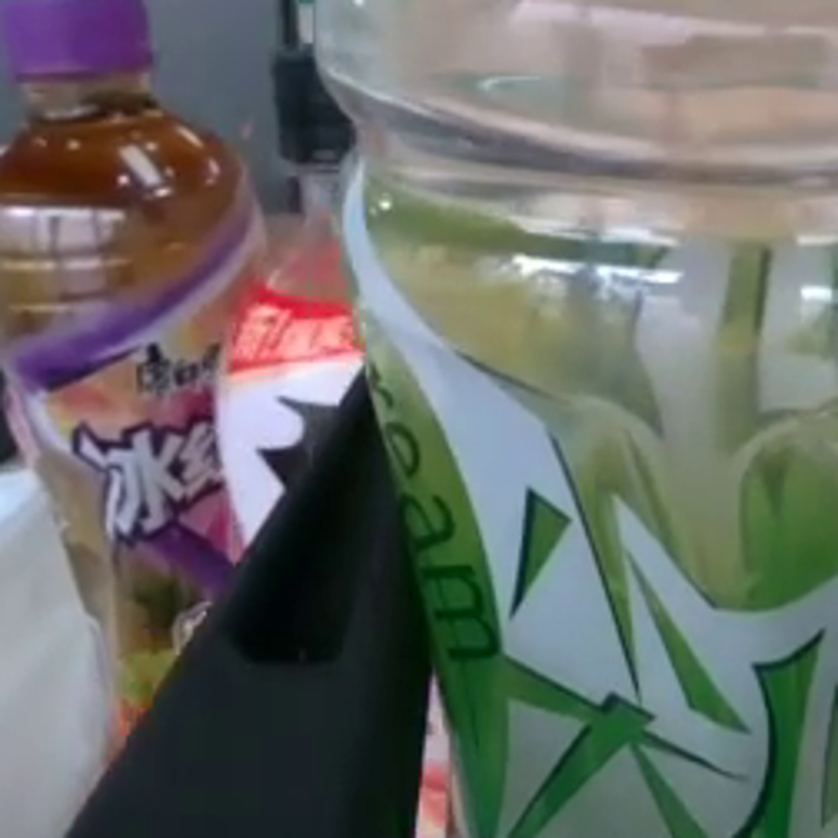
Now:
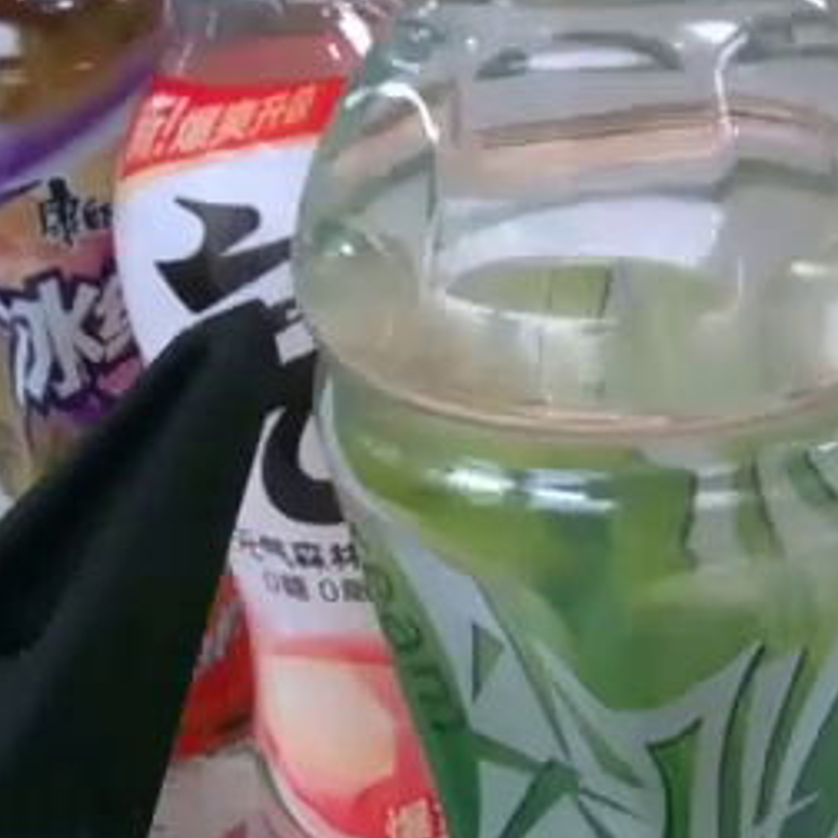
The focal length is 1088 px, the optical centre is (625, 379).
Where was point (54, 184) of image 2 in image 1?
[150, 348]
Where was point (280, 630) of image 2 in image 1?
hidden
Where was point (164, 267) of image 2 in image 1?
[265, 453]
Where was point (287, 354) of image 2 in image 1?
hidden
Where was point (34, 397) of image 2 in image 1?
[123, 532]
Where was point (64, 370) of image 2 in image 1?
[150, 508]
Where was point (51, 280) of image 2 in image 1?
[144, 431]
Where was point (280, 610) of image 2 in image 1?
hidden
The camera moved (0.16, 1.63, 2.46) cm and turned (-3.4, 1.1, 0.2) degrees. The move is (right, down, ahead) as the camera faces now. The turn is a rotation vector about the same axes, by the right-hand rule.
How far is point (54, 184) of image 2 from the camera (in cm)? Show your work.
Same point in image 1: (150, 348)
Lens distortion: small
Corrected for the turn = (150, 348) rotated by (3.4, -1.1, -0.2) degrees = (123, 284)
Disparity in y = 284 - 184 = 100 px
Pixels from centre = 284 - 379 = -95 px
Depth = (focal length × move down - pixels from centre × move ahead) / disparity = (1088 × 1.63 - (-95) × 2.46) / 100 = (1773.44 - (-233.7)) / 100 = 2007.14 / 100 = 20.1 cm
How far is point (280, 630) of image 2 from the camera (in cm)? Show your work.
Same point in image 1: hidden, so can't triangulate
Estimated depth ≈ 17.2 cm
